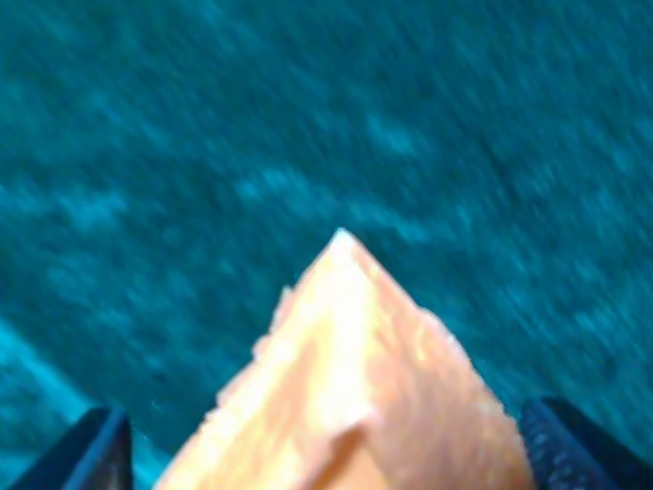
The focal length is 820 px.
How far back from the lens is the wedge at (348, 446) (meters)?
Its depth is about 0.089 m.

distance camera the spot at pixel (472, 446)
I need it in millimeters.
100 mm or so.

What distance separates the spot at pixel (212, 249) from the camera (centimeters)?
About 23.1 cm from the camera.

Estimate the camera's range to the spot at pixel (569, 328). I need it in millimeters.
Approximately 235 mm.

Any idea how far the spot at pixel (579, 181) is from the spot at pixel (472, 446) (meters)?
About 0.143 m apart.

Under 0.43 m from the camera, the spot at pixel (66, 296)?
yep

